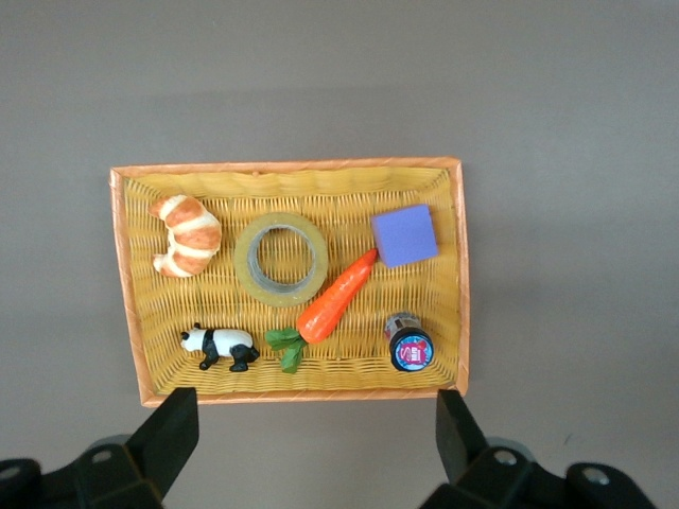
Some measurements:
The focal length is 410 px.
The wider of the basket located at <337, 195> and the tape in real life is the basket.
The way the basket located at <337, 195> must go, vertically in the frame, to land at the tape is down.
